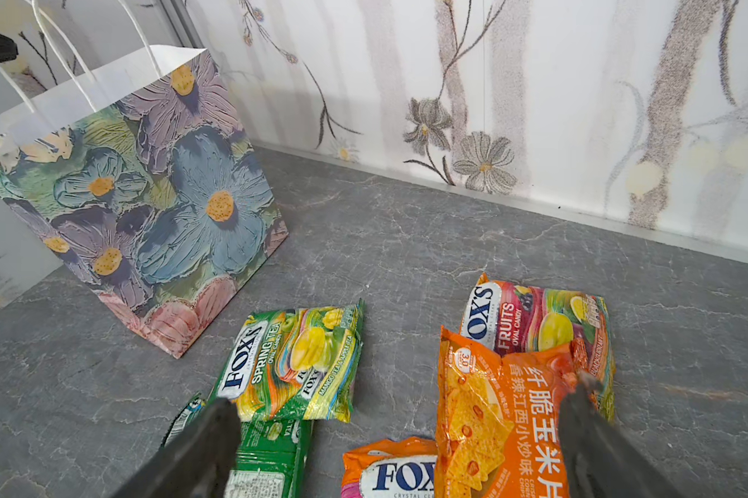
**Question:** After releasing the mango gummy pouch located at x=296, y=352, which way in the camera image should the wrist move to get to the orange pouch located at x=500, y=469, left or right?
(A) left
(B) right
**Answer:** B

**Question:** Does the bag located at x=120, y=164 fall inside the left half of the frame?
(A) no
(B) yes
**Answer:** B

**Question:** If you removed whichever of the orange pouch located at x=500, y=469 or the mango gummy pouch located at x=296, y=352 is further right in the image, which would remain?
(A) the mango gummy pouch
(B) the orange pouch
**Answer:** A

